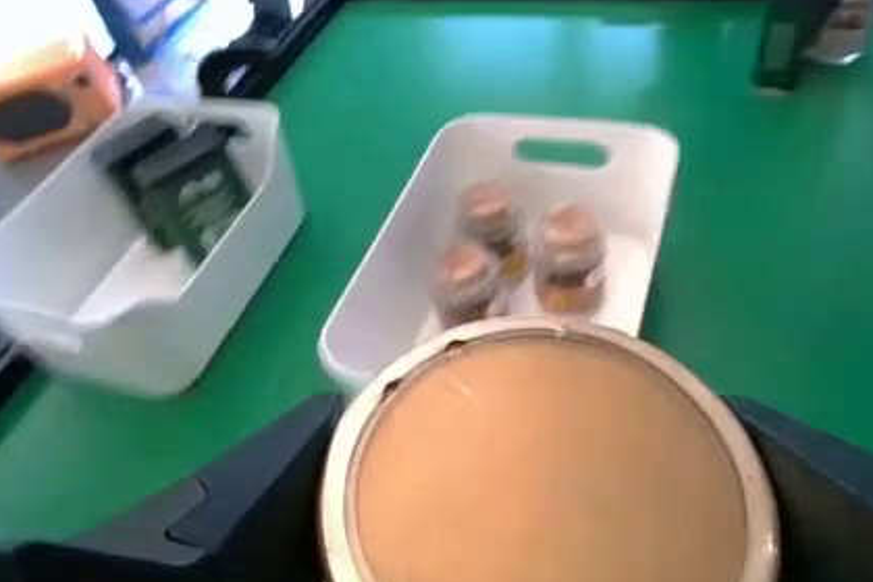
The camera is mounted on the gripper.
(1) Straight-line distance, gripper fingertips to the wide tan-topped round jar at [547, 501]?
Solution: 2.7cm
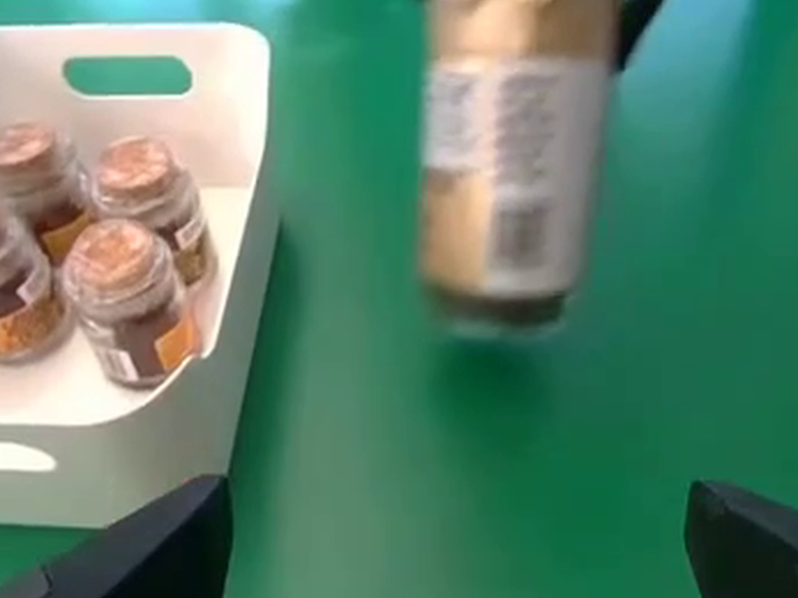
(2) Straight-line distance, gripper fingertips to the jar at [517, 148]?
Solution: 14.5cm
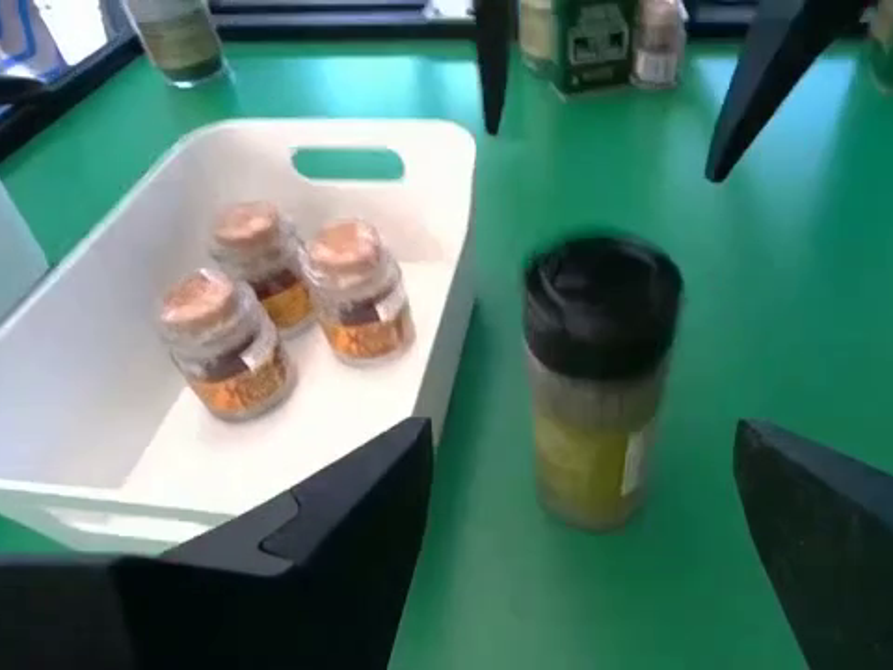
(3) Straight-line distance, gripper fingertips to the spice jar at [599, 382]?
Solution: 5.3cm
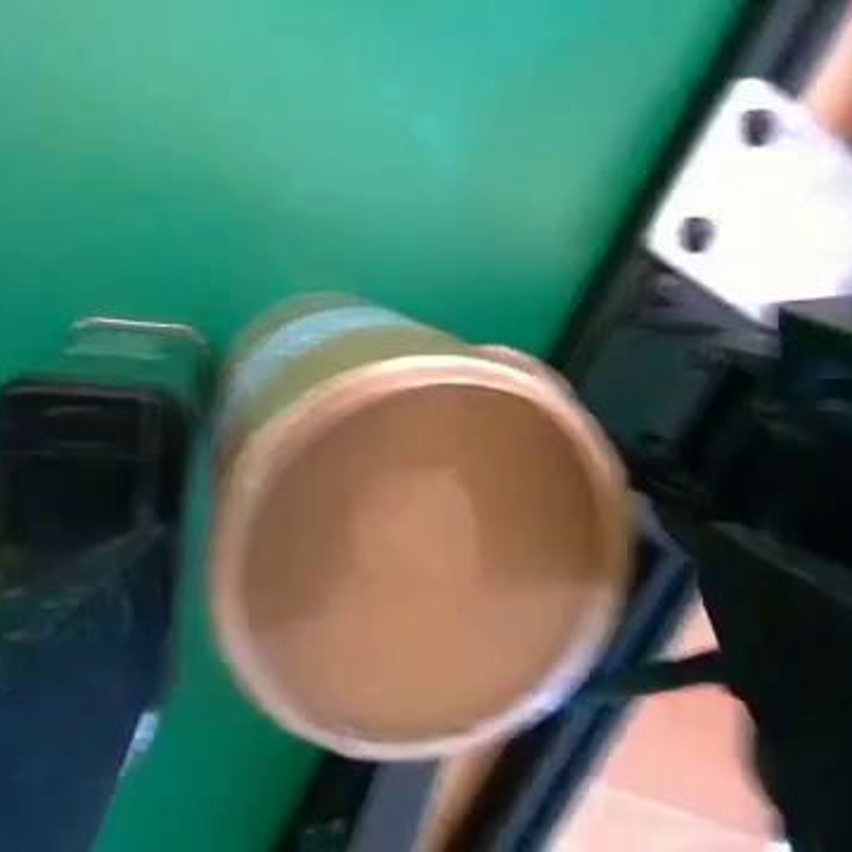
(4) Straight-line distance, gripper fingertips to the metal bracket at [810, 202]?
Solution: 17.1cm
